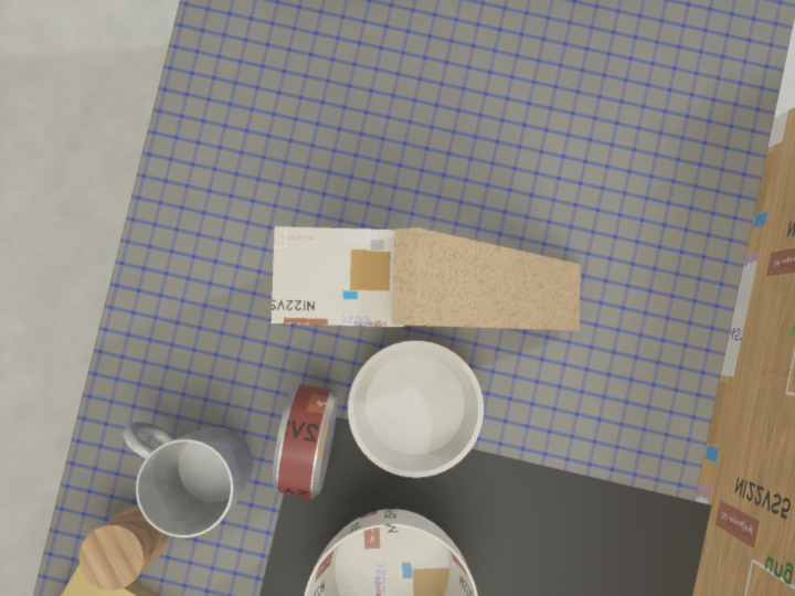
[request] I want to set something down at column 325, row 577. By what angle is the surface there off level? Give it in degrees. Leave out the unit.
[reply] 77
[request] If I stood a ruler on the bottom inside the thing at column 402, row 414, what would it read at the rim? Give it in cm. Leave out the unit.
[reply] 2.7
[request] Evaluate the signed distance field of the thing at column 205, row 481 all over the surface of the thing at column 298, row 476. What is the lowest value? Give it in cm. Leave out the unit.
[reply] 2.5
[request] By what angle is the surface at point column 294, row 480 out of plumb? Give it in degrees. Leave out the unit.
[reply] 54
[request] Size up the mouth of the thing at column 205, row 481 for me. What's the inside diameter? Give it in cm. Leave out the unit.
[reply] 6.8
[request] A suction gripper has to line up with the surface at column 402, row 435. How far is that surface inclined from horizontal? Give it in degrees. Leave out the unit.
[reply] 0
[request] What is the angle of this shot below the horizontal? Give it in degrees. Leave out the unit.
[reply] 88
